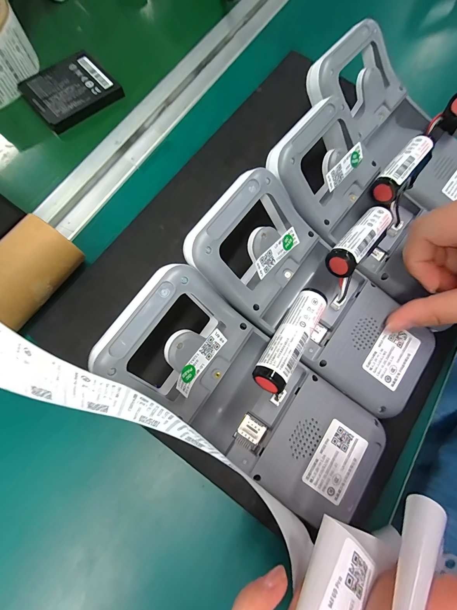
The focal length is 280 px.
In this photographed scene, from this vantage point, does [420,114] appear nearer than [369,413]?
No

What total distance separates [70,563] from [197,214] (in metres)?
0.242

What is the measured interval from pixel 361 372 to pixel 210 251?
0.390 ft

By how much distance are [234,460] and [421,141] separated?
24.8 centimetres

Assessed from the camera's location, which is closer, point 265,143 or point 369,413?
point 369,413

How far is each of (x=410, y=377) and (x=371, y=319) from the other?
0.043 m

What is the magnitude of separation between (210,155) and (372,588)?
272mm

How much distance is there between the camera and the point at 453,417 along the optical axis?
0.782 feet

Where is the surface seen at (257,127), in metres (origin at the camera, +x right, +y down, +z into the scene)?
(0.025, -0.154, 0.247)

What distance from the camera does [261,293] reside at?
6.89 inches

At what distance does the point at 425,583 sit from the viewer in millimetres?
96

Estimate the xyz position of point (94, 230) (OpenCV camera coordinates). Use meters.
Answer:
(-0.108, -0.060, 0.228)

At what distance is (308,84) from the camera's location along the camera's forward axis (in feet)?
0.668

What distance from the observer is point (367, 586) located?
10.5 cm

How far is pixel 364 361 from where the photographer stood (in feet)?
0.586

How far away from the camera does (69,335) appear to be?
19.2cm

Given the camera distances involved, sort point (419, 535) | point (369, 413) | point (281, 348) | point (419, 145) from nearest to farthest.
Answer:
point (419, 535), point (281, 348), point (369, 413), point (419, 145)

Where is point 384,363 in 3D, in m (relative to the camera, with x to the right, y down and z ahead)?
(0.098, 0.037, 0.180)

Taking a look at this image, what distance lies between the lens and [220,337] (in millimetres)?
161

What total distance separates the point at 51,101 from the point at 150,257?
181 millimetres

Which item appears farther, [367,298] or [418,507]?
[367,298]

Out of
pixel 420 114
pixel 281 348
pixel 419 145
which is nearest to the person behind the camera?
pixel 281 348

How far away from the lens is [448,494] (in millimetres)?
188
